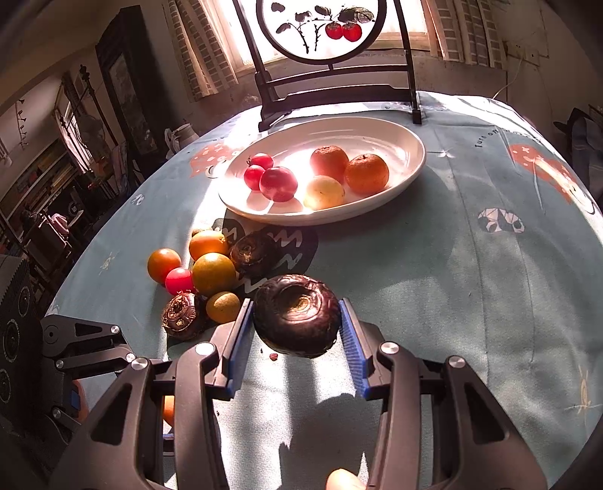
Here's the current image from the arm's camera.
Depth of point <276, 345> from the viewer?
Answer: About 10.3 centimetres from the camera.
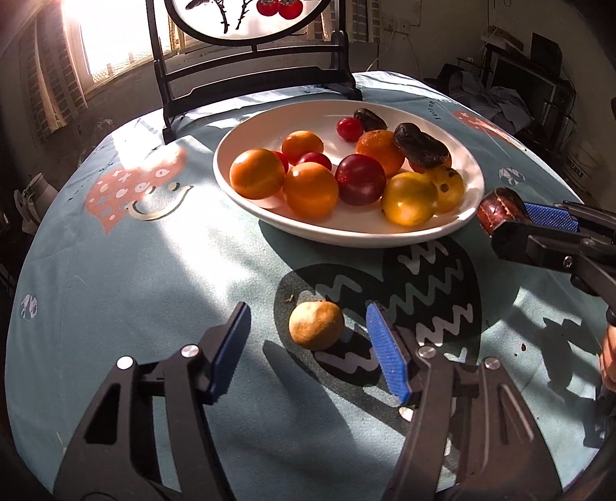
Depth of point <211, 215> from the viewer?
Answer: About 18.7 centimetres from the camera.
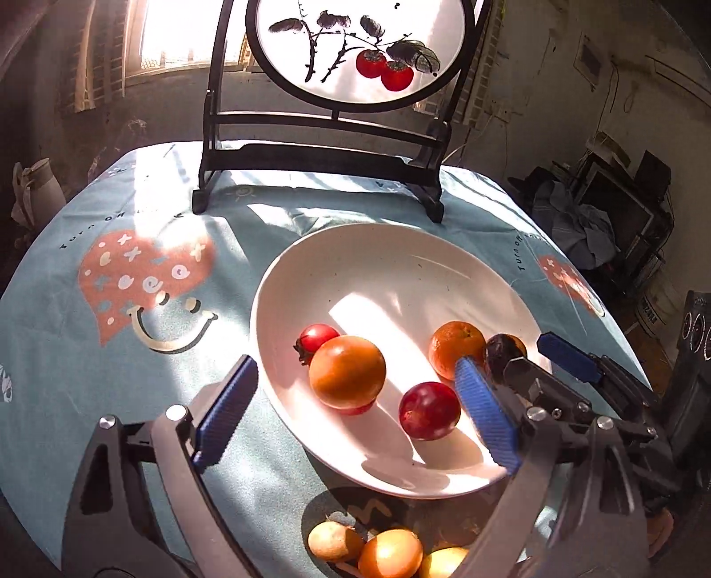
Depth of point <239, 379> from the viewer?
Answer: About 9.4 centimetres from the camera.
